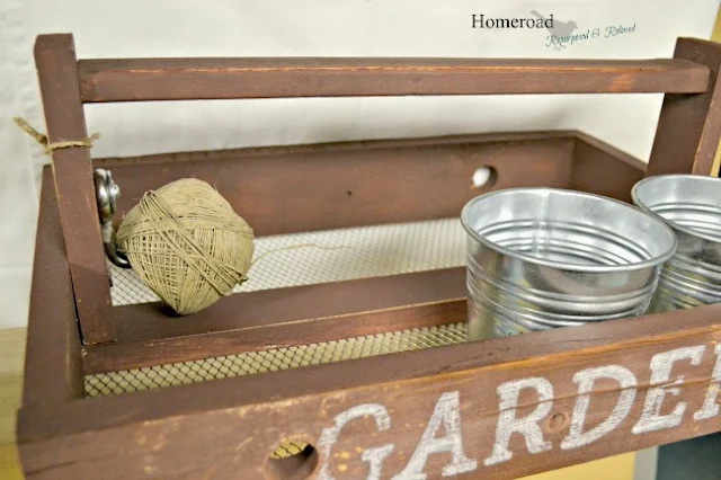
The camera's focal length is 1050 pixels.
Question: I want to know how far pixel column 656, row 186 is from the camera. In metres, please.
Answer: 0.681 m.

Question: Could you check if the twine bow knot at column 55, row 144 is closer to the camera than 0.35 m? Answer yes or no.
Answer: No.

